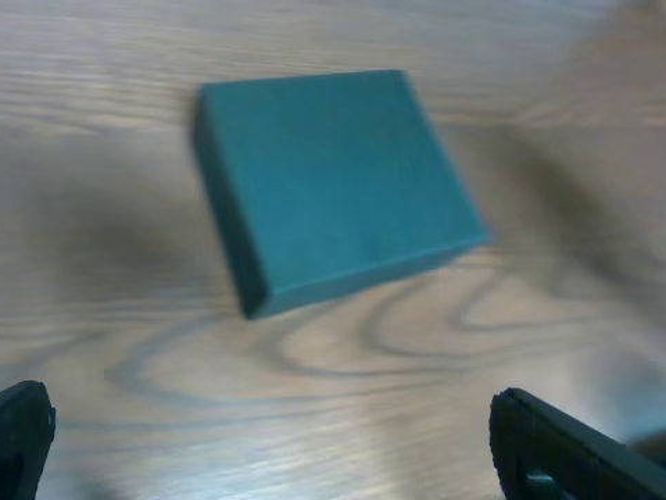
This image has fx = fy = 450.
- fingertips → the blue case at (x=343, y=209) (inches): 10
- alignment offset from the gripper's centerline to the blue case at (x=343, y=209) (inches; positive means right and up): (2, -2)
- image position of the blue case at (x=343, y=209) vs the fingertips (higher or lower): higher
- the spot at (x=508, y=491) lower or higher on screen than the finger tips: lower
